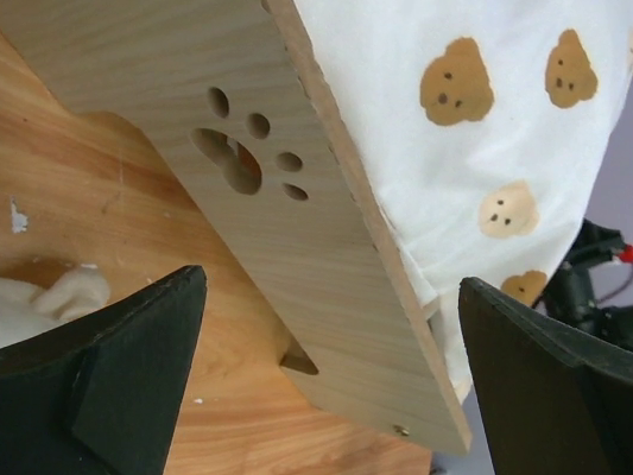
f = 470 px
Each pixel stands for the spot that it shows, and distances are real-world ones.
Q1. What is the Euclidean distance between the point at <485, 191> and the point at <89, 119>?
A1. 21.1 centimetres.

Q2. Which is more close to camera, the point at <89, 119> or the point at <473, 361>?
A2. The point at <473, 361>.

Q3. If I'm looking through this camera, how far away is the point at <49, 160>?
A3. 22.9 centimetres.

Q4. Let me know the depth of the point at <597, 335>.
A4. 50.2 centimetres.

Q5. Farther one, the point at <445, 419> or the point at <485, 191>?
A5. The point at <445, 419>.

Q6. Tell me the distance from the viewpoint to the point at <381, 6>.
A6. 17.2 centimetres.

